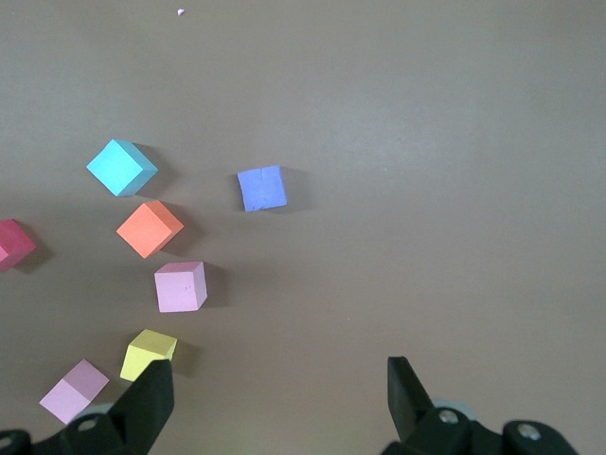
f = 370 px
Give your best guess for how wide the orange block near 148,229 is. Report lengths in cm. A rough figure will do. ~8 cm
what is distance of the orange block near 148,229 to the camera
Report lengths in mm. ~541 mm
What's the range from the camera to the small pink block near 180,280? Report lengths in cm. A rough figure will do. ~55 cm
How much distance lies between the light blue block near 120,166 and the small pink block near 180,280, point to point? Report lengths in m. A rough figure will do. ~0.19 m
